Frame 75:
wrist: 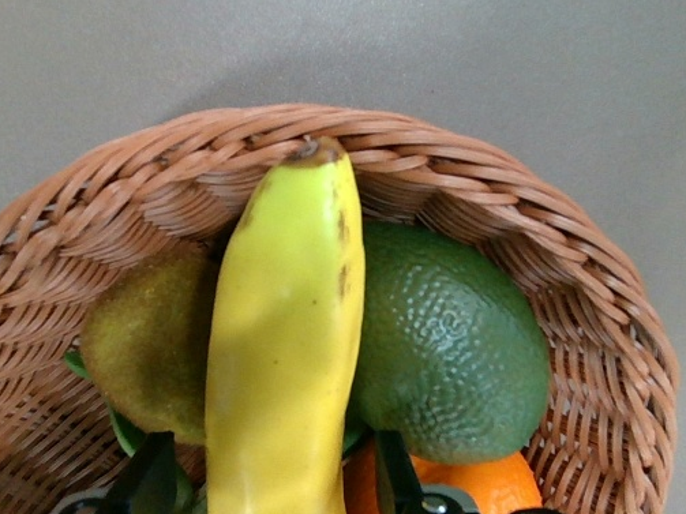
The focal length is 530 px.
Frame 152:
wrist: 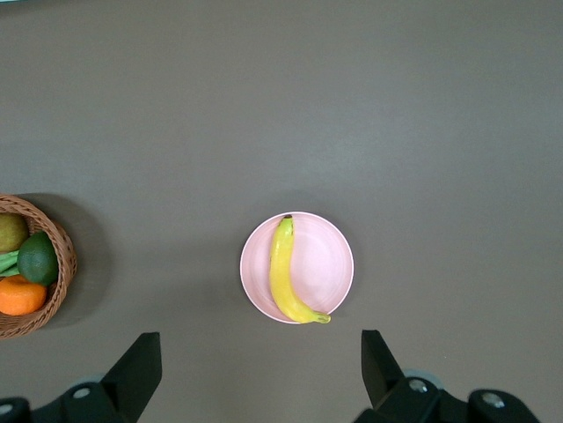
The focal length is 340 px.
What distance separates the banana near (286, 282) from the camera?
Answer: 59.2 cm
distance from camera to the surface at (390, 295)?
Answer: 61.4 cm
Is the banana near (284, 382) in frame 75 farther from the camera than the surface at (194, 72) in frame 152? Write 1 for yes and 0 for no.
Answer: 0
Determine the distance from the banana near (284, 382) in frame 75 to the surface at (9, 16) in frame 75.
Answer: 15.9 cm
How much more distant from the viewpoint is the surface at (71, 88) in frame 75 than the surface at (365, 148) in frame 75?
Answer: 4.9 cm
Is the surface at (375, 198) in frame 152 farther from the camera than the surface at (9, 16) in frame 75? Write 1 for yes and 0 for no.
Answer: 1
